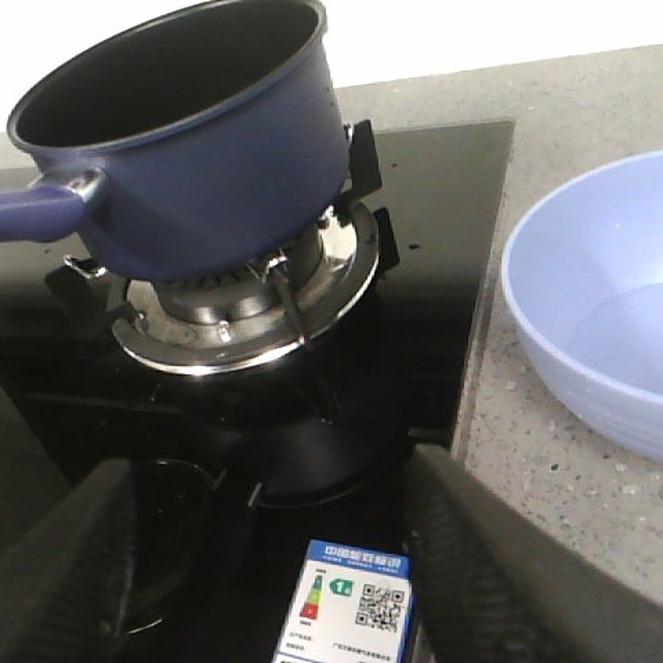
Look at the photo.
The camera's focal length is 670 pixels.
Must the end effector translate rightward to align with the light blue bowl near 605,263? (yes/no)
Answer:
yes
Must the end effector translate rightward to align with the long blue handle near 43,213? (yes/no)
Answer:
no
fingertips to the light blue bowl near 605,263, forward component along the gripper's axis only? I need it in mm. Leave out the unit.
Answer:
190
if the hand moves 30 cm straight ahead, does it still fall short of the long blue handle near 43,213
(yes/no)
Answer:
no
